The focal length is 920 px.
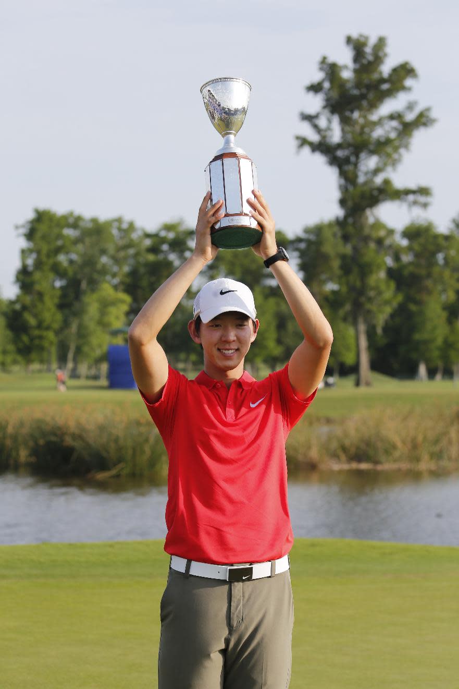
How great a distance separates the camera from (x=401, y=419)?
21047 millimetres

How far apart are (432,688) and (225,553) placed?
1916mm

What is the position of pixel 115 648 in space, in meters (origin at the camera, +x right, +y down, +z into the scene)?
(-0.56, 1.50, 4.54)

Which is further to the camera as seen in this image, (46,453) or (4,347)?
(4,347)

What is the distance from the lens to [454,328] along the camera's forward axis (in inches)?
2721

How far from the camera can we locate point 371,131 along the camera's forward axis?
1859 inches

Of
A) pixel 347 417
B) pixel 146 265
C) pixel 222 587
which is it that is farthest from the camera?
pixel 146 265

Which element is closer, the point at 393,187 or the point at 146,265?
the point at 393,187

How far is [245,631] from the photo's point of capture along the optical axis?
243 centimetres

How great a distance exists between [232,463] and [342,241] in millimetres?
59853

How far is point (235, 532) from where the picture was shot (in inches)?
96.6

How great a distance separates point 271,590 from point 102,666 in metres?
2.05

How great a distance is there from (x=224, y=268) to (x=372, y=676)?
214 ft

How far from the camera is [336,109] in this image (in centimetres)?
4703

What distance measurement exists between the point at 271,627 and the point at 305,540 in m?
5.70

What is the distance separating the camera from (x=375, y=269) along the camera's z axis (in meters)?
45.6

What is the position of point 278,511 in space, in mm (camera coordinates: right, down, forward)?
(135, 461, 2537)

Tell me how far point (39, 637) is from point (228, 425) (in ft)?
9.03

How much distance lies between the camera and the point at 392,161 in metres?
46.5

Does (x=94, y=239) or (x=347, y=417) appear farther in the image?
(x=94, y=239)

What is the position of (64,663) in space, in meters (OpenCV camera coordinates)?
(-0.76, 1.47, 4.23)

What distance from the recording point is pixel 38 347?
66.2 meters

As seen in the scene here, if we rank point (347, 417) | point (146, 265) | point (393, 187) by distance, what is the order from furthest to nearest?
1. point (146, 265)
2. point (393, 187)
3. point (347, 417)
